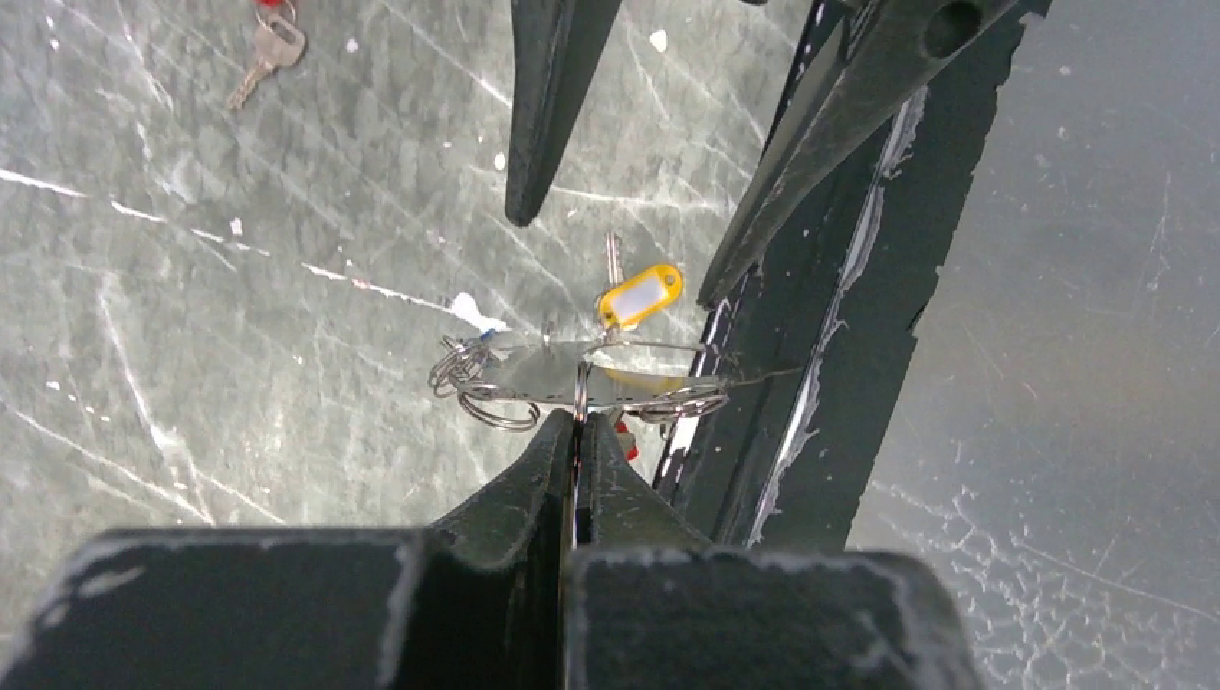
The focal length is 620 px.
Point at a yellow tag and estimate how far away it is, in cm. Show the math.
Location: (649, 291)
Edges: (601, 319), (679, 275)
Apparent size = √((679 − 601)² + (319 − 275)²) = 90 px
Physical size ≈ 4.9 cm
Depth = focal length × physical size ÷ apparent size = 620 × 4.9 ÷ 90 = 33.8 cm
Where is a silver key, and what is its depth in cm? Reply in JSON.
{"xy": [276, 36], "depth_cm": 31.5}
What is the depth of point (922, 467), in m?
0.36
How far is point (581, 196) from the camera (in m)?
0.34
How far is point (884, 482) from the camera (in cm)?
36.1
